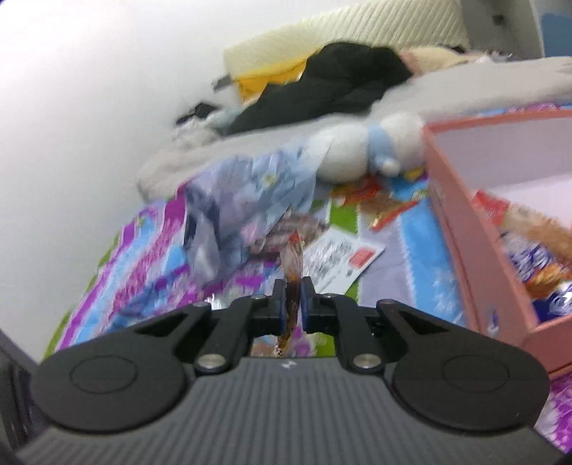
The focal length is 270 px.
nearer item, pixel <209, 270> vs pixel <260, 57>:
Pixel <209, 270>.
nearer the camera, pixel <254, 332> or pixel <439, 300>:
Pixel <254, 332>.
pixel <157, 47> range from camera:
158.5 centimetres.
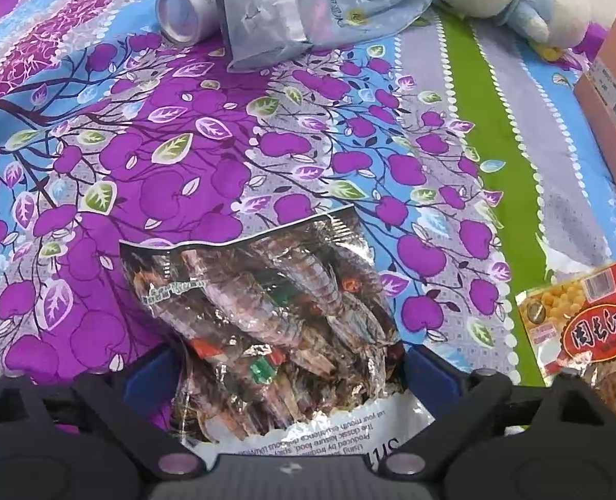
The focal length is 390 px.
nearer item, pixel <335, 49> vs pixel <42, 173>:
Pixel <42, 173>.
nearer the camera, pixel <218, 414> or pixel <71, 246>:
Pixel <218, 414>.
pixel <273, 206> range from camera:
18.7 centimetres.
